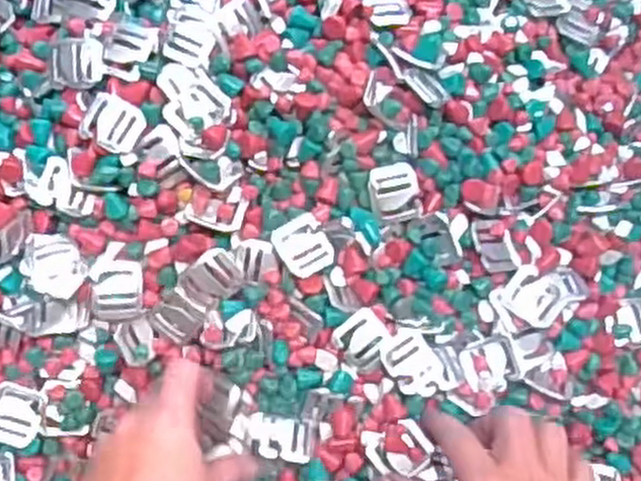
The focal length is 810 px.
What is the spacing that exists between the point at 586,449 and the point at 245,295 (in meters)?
0.235

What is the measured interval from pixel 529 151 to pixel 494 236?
0.061 meters

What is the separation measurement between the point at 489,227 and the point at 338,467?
174 mm

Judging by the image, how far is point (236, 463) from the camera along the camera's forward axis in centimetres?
47.2

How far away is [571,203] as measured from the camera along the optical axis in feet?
1.765

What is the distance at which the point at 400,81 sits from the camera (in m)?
0.489

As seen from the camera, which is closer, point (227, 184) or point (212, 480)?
point (212, 480)

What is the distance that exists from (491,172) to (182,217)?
0.194 meters

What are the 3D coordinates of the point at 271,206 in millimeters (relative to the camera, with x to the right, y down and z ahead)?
(-30, -21, 498)

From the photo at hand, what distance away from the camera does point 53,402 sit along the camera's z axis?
1.630ft

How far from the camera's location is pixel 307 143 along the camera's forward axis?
1.611ft

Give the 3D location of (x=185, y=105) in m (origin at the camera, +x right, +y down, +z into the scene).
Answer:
(-0.081, -0.081, 0.485)

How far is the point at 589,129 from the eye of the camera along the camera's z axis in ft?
1.777

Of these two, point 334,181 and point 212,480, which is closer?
point 212,480

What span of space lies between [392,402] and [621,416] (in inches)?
5.91

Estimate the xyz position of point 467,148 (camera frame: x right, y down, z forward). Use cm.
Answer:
(9.1, -5.7, 50.5)

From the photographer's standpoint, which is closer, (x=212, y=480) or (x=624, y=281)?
(x=212, y=480)

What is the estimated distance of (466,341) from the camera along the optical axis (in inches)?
20.14

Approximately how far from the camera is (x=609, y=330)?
52.1cm

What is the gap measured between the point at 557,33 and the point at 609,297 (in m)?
0.182

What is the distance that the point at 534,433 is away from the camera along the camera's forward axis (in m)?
0.440
